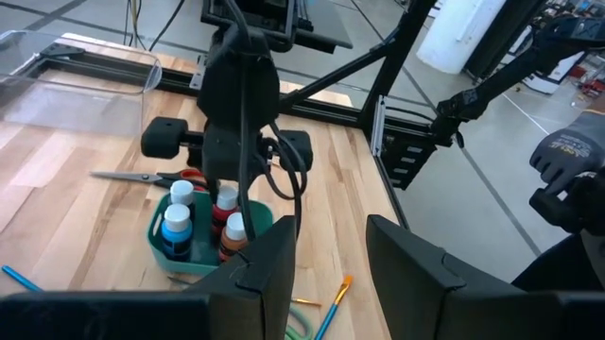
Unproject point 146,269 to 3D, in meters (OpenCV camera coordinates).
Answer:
(-0.206, 0.125, 0.394)

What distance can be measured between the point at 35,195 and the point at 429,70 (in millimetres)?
4417

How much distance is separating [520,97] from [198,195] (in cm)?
553.4

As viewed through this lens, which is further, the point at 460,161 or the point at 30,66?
the point at 460,161

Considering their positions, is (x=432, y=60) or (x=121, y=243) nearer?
(x=121, y=243)

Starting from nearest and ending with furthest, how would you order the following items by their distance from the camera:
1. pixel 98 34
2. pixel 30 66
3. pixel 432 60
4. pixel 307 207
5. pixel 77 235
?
pixel 77 235 < pixel 307 207 < pixel 30 66 < pixel 98 34 < pixel 432 60

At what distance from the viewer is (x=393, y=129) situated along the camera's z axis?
2.732 ft

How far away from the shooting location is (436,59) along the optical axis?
159.11 inches

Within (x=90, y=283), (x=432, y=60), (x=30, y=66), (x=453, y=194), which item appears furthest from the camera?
(x=432, y=60)

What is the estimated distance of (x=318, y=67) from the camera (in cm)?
315.4

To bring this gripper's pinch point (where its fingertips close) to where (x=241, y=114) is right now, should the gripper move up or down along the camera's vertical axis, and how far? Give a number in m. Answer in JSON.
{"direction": "up", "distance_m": 0.066}

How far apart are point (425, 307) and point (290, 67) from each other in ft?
10.149

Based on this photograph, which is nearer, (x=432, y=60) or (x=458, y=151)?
(x=458, y=151)

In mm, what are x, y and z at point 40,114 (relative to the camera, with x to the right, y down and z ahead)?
(-442, -97, 505)

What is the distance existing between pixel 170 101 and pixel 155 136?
0.397 metres

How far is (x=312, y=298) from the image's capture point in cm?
42.9

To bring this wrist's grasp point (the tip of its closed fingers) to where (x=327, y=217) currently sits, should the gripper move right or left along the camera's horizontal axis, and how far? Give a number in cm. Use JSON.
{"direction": "right", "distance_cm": 3.0}

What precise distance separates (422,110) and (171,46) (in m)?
2.473

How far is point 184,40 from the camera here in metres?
2.892

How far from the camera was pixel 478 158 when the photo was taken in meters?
2.795

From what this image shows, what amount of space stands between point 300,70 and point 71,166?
106.69 inches

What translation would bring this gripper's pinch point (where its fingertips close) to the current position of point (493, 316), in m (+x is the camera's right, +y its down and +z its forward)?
(0.019, 0.003, -0.063)

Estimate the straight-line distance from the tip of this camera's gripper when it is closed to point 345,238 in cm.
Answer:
43.2

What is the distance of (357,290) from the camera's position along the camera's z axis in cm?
45.9

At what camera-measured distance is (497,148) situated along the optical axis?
305.9 centimetres

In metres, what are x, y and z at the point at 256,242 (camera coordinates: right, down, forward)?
(-0.013, 0.018, 0.080)

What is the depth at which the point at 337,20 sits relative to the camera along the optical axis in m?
1.303
